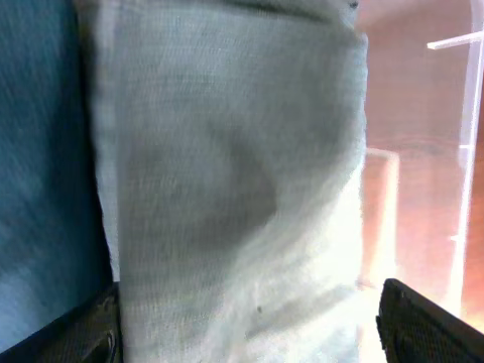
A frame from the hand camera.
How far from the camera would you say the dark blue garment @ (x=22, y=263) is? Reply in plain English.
The camera is 108 millimeters from the dark blue garment.
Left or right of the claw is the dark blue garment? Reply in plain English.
Pretty sure it's left.
